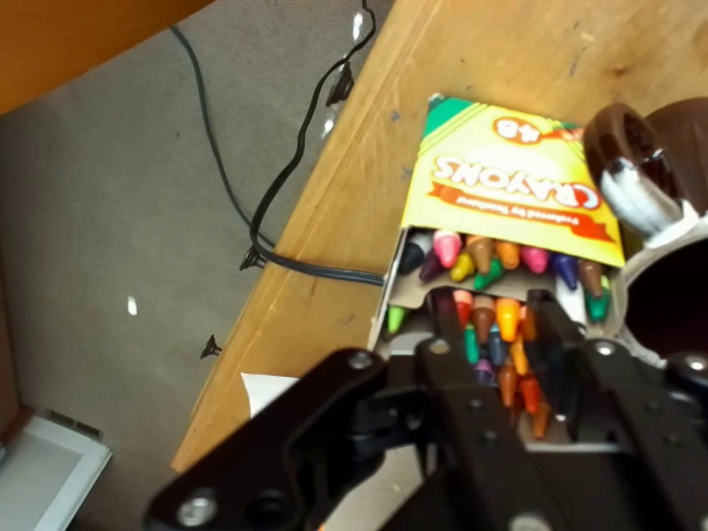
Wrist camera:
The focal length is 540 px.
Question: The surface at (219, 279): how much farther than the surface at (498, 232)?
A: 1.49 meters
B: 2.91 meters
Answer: A

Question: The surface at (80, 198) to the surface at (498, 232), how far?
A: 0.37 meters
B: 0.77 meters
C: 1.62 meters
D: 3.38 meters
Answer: C

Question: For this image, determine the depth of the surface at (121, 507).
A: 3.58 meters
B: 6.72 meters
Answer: A

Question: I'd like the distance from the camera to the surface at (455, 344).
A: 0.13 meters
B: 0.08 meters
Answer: A

